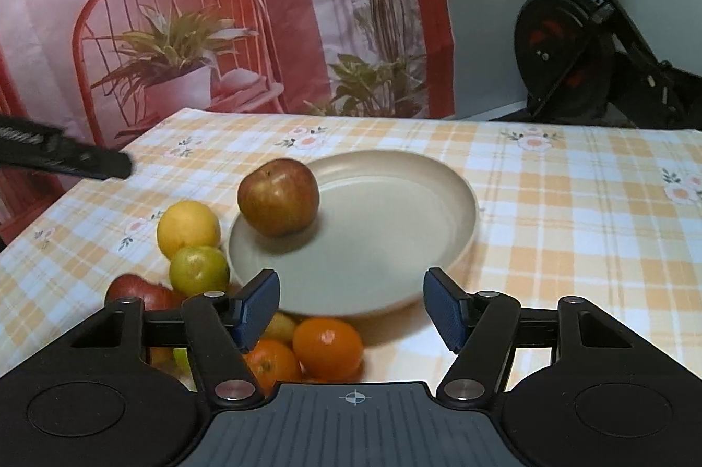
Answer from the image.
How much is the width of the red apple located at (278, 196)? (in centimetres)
6.5 centimetres
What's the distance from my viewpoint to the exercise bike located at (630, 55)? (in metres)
It's 0.722 metres away.
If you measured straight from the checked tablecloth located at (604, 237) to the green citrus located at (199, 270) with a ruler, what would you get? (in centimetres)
I'd say 30.4 centimetres.
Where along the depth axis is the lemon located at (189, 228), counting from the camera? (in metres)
0.290 metres from the camera.
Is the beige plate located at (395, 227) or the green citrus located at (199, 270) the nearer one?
Going with the green citrus.
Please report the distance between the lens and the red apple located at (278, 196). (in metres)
Close to 0.294 metres.
